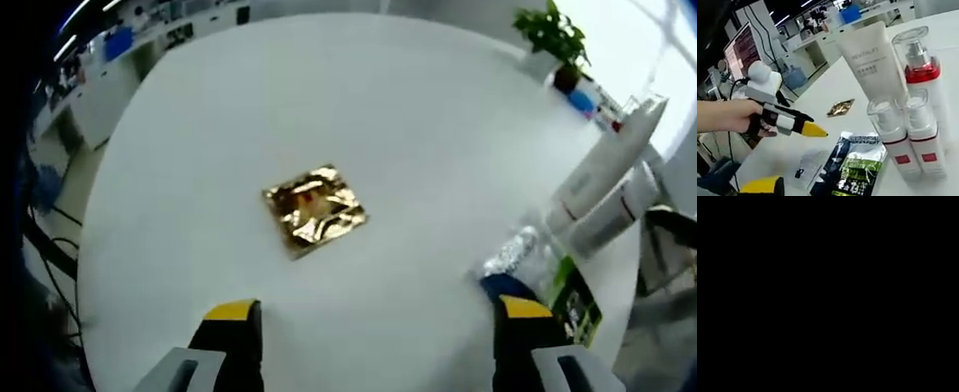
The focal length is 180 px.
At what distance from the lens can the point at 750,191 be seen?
0.08 meters

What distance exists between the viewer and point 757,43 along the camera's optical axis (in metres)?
0.63

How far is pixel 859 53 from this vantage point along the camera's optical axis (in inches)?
7.56

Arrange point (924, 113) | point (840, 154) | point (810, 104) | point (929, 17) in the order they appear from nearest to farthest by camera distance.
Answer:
point (924, 113) < point (840, 154) < point (810, 104) < point (929, 17)

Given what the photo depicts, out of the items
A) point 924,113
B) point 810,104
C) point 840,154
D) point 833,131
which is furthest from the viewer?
point 810,104

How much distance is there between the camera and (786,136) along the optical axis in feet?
1.67

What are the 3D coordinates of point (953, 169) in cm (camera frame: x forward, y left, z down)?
(17.2, -14.7, 9.2)

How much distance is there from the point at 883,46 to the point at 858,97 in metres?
0.30

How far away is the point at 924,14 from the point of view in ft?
3.25

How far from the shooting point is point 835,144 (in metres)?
0.36

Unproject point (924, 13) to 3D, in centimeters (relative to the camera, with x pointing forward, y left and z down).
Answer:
(98.1, -60.4, -57.2)

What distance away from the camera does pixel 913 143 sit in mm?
158

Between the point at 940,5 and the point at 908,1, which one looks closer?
the point at 940,5

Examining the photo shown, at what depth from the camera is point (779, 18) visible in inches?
201.07

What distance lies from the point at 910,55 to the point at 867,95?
0.239ft

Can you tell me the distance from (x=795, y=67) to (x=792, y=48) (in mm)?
400

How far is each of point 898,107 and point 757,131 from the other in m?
0.30

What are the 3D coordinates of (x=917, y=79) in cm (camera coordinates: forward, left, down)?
(16.3, -8.7, -1.8)

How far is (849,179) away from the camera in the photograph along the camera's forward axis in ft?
0.85

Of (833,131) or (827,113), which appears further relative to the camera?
(827,113)

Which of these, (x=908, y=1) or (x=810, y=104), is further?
(x=908, y=1)

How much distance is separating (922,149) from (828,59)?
3.05m

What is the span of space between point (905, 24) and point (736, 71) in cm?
94.8
